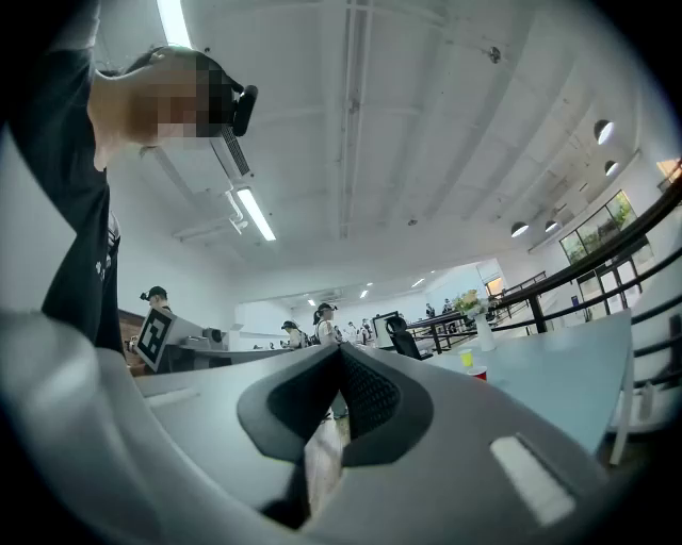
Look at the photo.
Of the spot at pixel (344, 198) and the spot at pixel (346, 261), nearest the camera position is the spot at pixel (344, 198).
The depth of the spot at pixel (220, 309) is 9.7 ft.
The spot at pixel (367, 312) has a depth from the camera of 17.8 ft.
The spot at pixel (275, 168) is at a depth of 7.0 ft.
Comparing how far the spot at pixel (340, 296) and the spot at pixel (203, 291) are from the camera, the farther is the spot at pixel (340, 296).
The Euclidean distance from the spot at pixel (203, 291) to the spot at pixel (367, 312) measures 15.5 ft.
